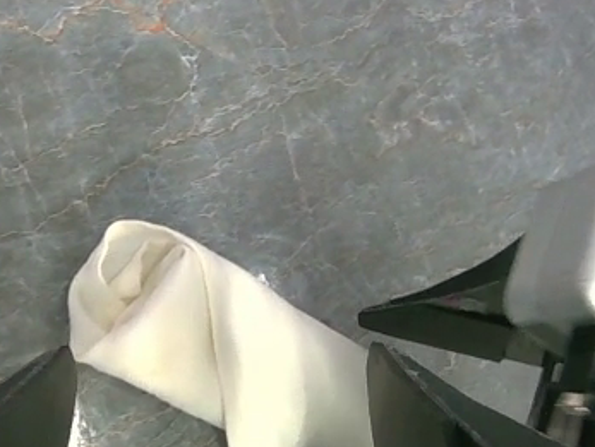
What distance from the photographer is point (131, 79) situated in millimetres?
286

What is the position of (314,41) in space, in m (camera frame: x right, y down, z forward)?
(0.008, -0.092, 0.353)

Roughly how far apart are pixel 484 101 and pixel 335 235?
0.501 ft

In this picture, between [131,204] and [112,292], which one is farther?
[131,204]

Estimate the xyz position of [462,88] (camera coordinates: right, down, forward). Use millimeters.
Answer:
(96, -80, 418)

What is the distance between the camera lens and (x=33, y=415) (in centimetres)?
11.2

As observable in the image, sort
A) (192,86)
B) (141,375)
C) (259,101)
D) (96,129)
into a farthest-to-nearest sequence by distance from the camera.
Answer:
(259,101), (192,86), (96,129), (141,375)

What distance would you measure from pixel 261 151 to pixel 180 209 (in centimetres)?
5.4

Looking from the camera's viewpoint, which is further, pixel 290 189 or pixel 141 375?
pixel 290 189

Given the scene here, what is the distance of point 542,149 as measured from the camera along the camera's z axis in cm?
45.8

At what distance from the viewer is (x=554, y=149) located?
1.530 ft

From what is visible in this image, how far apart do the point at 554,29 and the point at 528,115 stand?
7.7 centimetres

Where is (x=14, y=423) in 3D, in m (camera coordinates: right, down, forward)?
(-0.045, 0.032, 0.101)

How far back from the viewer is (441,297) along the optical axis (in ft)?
0.891

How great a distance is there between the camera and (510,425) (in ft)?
0.326

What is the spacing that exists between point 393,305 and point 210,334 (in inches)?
3.36

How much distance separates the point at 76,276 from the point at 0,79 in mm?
81

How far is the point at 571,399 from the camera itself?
0.623 ft

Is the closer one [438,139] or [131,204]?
[131,204]

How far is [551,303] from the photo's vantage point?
0.151m

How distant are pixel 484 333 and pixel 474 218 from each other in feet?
0.463

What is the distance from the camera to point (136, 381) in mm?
241

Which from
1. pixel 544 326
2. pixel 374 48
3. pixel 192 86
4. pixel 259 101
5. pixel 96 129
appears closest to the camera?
pixel 544 326
